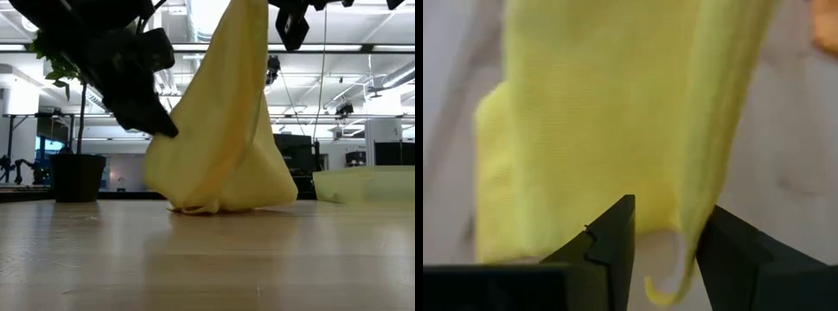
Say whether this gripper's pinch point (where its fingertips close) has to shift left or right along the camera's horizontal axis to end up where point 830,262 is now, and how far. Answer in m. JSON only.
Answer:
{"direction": "right", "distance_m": 0.132}

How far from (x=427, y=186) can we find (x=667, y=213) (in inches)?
6.46

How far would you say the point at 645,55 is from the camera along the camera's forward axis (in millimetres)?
185

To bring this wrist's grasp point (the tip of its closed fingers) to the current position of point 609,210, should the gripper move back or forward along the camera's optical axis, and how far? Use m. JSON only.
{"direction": "back", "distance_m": 0.019}

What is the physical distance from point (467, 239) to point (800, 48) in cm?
34.6

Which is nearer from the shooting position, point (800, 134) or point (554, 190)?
point (554, 190)

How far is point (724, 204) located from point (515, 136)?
155 mm

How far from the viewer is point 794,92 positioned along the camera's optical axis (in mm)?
261

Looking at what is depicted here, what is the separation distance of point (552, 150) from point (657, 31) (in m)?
0.103

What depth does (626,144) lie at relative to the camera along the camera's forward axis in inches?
7.32

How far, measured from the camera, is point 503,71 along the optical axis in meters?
0.238

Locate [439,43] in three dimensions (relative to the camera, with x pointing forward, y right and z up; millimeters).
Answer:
(243, -164, 96)

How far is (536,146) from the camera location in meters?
0.182

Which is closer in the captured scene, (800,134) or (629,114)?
(629,114)

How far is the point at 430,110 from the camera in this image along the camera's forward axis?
216 mm

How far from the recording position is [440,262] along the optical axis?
0.173 metres

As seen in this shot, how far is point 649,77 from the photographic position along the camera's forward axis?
185 mm

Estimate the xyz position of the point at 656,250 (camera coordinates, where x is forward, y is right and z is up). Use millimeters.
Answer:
(189, 18, -65)

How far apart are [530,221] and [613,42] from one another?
0.128 m

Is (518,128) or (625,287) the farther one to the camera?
(518,128)

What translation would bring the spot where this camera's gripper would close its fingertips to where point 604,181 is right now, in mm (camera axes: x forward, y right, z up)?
(75, -30, 3)

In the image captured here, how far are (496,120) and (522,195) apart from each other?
2.37 inches

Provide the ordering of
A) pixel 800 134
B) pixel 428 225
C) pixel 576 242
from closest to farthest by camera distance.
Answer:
pixel 576 242 → pixel 428 225 → pixel 800 134

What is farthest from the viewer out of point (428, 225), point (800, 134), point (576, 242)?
point (800, 134)

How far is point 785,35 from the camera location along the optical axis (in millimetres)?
295

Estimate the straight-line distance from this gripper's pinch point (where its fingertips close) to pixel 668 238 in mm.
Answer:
93

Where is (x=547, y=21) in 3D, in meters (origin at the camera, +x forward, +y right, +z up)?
(0.186, -0.054, 0.088)
